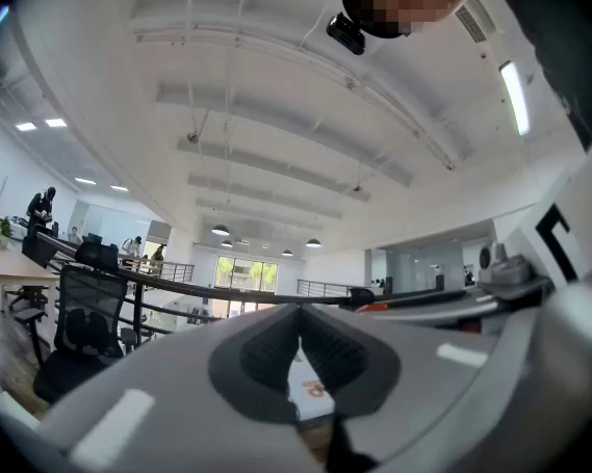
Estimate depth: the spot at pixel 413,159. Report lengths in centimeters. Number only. 270.0
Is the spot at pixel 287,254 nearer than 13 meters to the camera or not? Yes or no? Yes
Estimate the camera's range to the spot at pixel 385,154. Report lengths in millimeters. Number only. 2713
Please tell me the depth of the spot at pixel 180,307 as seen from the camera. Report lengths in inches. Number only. 220.6
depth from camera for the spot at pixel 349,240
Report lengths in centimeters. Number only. 543.6
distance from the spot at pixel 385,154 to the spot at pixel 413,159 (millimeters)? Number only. 722
